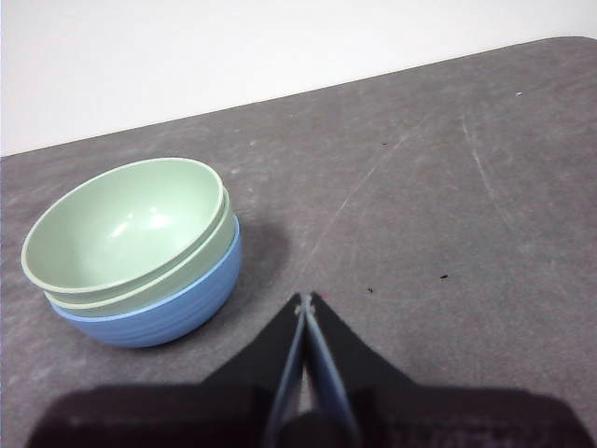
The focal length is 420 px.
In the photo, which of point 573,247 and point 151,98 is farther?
point 151,98

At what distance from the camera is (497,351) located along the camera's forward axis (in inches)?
9.73

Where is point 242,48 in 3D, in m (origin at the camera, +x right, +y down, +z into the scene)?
(-0.106, -0.290, 0.701)

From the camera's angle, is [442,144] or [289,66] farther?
[289,66]

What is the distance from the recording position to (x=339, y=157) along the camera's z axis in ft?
1.656

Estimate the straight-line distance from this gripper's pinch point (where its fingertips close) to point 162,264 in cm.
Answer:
13.5

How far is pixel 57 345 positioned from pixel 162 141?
1.379 ft

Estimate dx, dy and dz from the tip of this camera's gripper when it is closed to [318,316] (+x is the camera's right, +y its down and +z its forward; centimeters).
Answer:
(0.3, -0.1, -2.3)

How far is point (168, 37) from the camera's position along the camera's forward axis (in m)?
0.684

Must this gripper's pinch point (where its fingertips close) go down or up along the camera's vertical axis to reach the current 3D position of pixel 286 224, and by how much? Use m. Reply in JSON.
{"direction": "up", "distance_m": 0.024}

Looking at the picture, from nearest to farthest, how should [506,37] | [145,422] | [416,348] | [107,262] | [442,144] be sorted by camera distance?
[145,422], [416,348], [107,262], [442,144], [506,37]

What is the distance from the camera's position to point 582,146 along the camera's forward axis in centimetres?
41.5

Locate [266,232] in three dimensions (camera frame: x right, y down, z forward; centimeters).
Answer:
(-3.8, 1.0, 39.9)

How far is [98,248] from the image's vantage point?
0.337 meters

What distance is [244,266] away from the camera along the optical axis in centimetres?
36.2

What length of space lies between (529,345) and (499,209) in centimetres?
14.2

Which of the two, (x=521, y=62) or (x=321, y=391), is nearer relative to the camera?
(x=321, y=391)

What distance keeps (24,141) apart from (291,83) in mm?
492

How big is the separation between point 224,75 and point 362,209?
1.469ft

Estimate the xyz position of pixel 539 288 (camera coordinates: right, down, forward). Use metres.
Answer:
(0.154, 0.044, 0.279)

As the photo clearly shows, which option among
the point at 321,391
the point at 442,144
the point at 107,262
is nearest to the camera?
the point at 321,391

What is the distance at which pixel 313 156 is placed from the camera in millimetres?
519

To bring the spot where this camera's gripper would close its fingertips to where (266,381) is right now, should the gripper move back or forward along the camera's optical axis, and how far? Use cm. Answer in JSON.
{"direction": "back", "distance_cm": 5.4}

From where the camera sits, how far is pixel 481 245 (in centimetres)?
32.4

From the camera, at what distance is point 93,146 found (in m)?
0.723

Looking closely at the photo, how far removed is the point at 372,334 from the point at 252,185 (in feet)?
0.872

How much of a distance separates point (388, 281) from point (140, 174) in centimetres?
21.5
